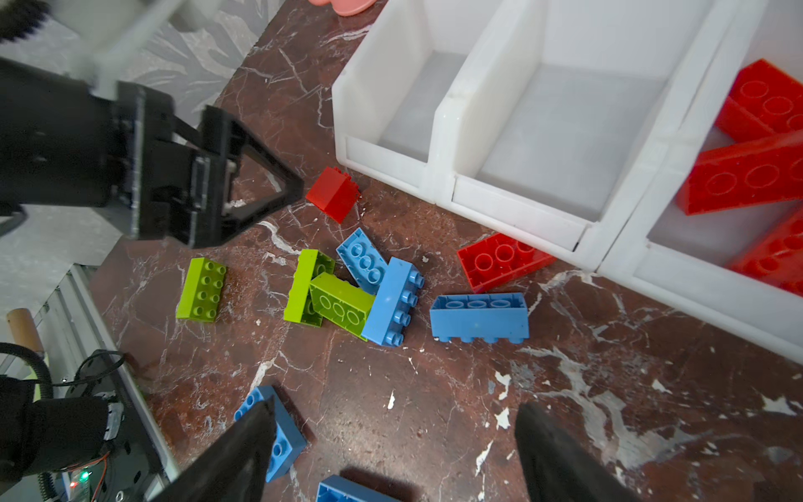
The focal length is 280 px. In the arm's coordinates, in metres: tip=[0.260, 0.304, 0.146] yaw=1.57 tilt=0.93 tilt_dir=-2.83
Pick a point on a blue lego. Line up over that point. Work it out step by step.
Blue lego: pixel (389, 318)
Going straight down, the gripper lands at: (458, 396)
Gap right in the picture ≈ -0.042 m
Gap up in the picture ≈ 0.052 m
Picture right, in the arm's axes = (cos(yaw), sin(yaw)) = (cos(1.57), sin(1.57)) = (0.001, 1.000)
Picture up, in the arm's axes = (-sin(yaw), cos(yaw)) = (-1.000, 0.001)
Move = gap right × picture right + gap up × picture up = -0.042 × (0.001, 1.000) + 0.052 × (-1.000, 0.001) = (-0.052, -0.042) m
Target = tip + move = (0.260, 0.304) + (-0.052, -0.042) = (0.208, 0.262) m
Length of the move = √((-0.052)² + (-0.042)²) = 0.067 m
Lined up already (within 0.02 m)? 0.067 ≥ 0.02, so no
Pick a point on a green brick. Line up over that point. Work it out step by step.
Green brick: pixel (316, 264)
Going straight down, the gripper lands at: (458, 396)
Gap right in the picture ≈ -0.115 m
Gap up in the picture ≈ 0.104 m
Picture right, in the arm's axes = (cos(yaw), sin(yaw)) = (cos(1.57), sin(1.57)) = (0.001, 1.000)
Picture up, in the arm's axes = (-sin(yaw), cos(yaw)) = (-1.000, 0.001)
Move = gap right × picture right + gap up × picture up = -0.115 × (0.001, 1.000) + 0.104 × (-1.000, 0.001) = (-0.104, -0.115) m
Target = tip + move = (0.260, 0.304) + (-0.104, -0.115) = (0.156, 0.189) m
Length of the move = √((-0.104)² + (-0.115)²) = 0.155 m
Lined up already (within 0.02 m)? 0.155 ≥ 0.02, so no
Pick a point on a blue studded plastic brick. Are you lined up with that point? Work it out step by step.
Blue studded plastic brick: pixel (466, 318)
Going straight down, the gripper lands at: (458, 396)
Gap right in the picture ≈ 0.016 m
Gap up in the picture ≈ 0.047 m
Picture right, in the arm's axes = (cos(yaw), sin(yaw)) = (cos(1.57), sin(1.57)) = (0.001, 1.000)
Picture up, in the arm's axes = (-sin(yaw), cos(yaw)) = (-1.000, 0.001)
Move = gap right × picture right + gap up × picture up = 0.016 × (0.001, 1.000) + 0.047 × (-1.000, 0.001) = (-0.047, 0.016) m
Target = tip + move = (0.260, 0.304) + (-0.047, 0.016) = (0.213, 0.320) m
Length of the move = √((-0.047)² + 0.016²) = 0.050 m
Lined up (within 0.02 m)? 0.050 ≥ 0.02, so no
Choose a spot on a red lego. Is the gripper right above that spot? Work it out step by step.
Red lego: pixel (497, 260)
Going straight down, the gripper lands at: (458, 396)
Gap right in the picture ≈ 0.042 m
Gap up in the picture ≈ 0.088 m
Picture right, in the arm's axes = (cos(yaw), sin(yaw)) = (cos(1.57), sin(1.57)) = (0.001, 1.000)
Picture up, in the arm's axes = (-sin(yaw), cos(yaw)) = (-1.000, 0.001)
Move = gap right × picture right + gap up × picture up = 0.042 × (0.001, 1.000) + 0.088 × (-1.000, 0.001) = (-0.088, 0.042) m
Target = tip + move = (0.260, 0.304) + (-0.088, 0.042) = (0.172, 0.346) m
Length of the move = √((-0.088)² + 0.042²) = 0.098 m
Lined up (within 0.02 m)? 0.098 ≥ 0.02, so no
